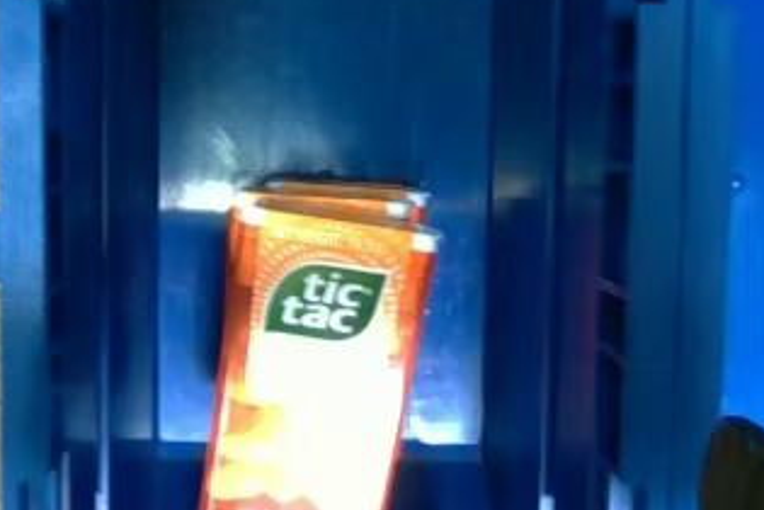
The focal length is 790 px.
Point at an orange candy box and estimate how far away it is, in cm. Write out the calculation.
Position in the image: (318, 370)
Edge pixels: (220, 346), (413, 368)
Apparent span = sqrt((413 - 220)^2 + (368 - 346)^2) = 194 px
Physical span: about 3.6 cm
Distance = focal length * physical span / apparent span = 790 * 3.6 / 194 = 14.7 cm
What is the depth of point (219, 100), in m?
0.188
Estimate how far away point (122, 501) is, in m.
0.152
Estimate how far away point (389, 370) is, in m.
0.144
